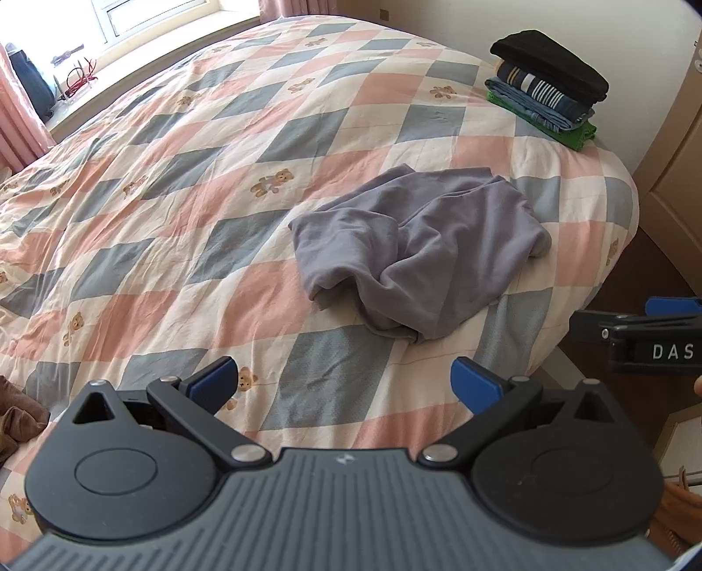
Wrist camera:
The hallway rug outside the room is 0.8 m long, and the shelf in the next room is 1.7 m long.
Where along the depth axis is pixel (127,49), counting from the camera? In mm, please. ~1538 millimeters
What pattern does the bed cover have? Checks with small teddy bears
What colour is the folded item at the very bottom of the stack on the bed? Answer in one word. Green
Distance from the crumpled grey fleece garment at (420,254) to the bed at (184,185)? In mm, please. ~512 millimeters
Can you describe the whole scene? A crumpled grey garment lies on a bed with a checked cover, and a neat stack of folded fabric items sits near the bed's edge. A window with pink curtains is at the upper left, and part of a door is at the right. Dark gripper parts with blue pads fill the bottom of the view.
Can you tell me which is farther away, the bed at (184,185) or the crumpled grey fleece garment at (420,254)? the bed
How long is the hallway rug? The hallway rug is 0.8 m long.
